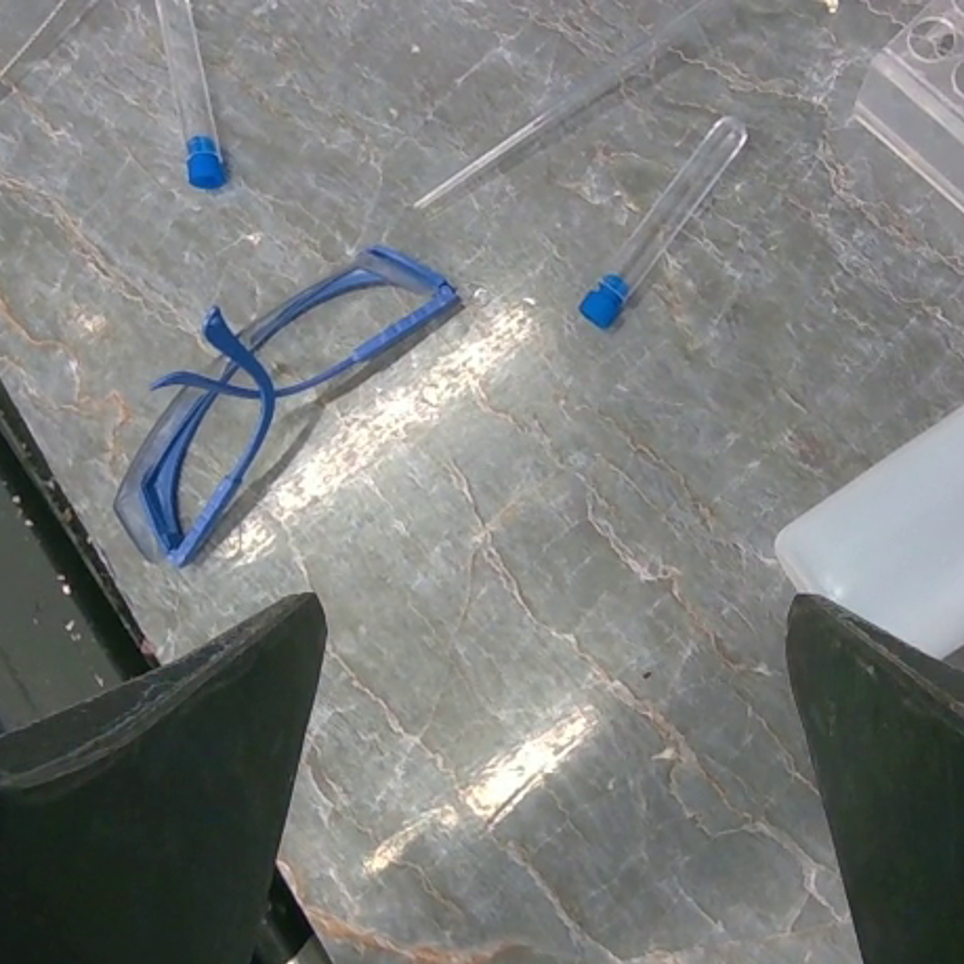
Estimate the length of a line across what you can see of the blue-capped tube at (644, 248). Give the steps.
True size ≈ 8.9 cm
Opposite edges: (592, 320), (738, 120)
Apparent size = √((738 − 592)² + (320 − 120)²) = 248 px
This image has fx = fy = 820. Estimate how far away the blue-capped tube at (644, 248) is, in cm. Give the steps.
Depth = focal length × true size ÷ apparent size = 820 × 8.9 ÷ 248 = 29.4 cm
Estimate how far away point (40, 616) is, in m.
0.33
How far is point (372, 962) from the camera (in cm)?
30.5
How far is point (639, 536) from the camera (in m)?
0.30
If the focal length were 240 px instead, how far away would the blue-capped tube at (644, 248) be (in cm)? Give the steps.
Depth = focal length × true size ÷ apparent size = 240 × 8.9 ÷ 248 = 8.6 cm
